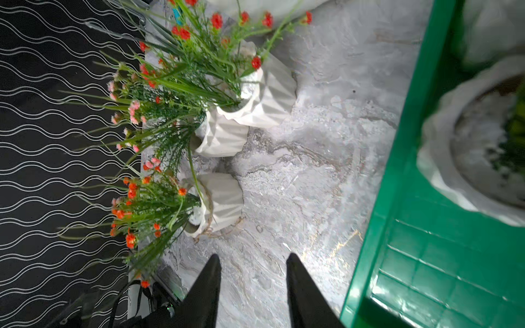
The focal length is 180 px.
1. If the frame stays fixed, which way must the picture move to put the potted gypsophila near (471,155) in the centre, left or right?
left
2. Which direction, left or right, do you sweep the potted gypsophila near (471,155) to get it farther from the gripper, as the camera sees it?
right
